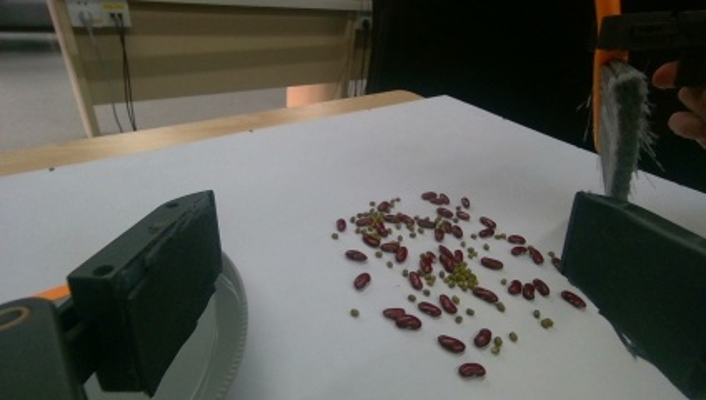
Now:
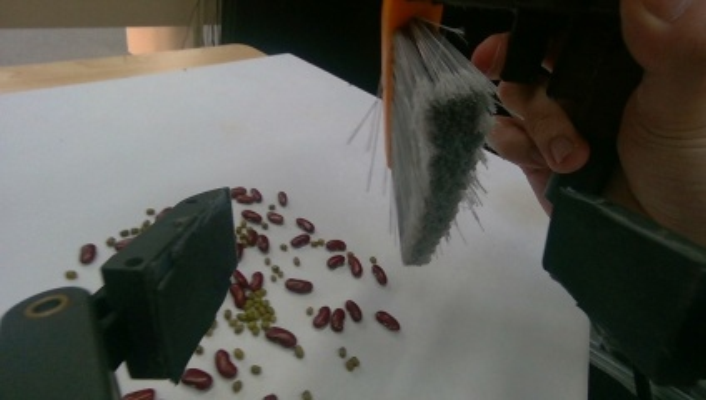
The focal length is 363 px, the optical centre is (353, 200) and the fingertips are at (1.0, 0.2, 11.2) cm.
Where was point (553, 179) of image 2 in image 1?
out of view
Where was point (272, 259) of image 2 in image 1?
[466, 243]
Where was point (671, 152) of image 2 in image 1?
out of view
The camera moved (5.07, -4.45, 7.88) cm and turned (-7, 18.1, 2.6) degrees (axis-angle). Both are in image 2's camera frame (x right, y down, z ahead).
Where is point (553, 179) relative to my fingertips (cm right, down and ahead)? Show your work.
Same point in image 1: out of view, so can't triangulate
Depth by eye: about 17.4 cm
Right of the camera = (x - centre x) * depth / focal length = (553 - 353) * 17.4 / 363 = 9.6 cm
Down from the camera = (y - centre y) * depth / focal length = (179 - 200) * 17.4 / 363 = -1.0 cm
Offset = (right, down, depth) - fingertips = (9.6, -1.0, 17.4) - (1.0, 0.2, 11.2) = (8.6, -1.2, 6.2) cm
If I closed now, would that point be between the fingertips? no
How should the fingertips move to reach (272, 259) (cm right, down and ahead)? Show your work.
Same point in image 1: (466, 243)
Lens distortion: small
Corrected for the turn = (466, 243) rotated by (7, -18.1, -2.6) degrees = (348, 195)
Shift in x = 348 - 272 = 76 px
Pixels from centre = 348 - 353 = -5 px
Depth = (focal length * move right - pixels from centre * move ahead) / shift = (363 * 5.07 - (-5) * 7.88) / 76 = (1840.41 - (-39.4)) / 76 = 1879.81 / 76 = 24.7 cm
Right of the camera = (x - centre x) * depth / focal length = (272 - 353) * 24.7 / 363 = -5.5 cm
Down from the camera = (y - centre y) * depth / focal length = (259 - 200) * 24.7 / 363 = 4.0 cm
Offset = (right, down, depth) - fingertips = (-5.5, 4.0, 24.7) - (1.0, 0.2, 11.2) = (-6.5, 3.8, 13.5) cm
If I closed now, would that point be between the fingertips? no
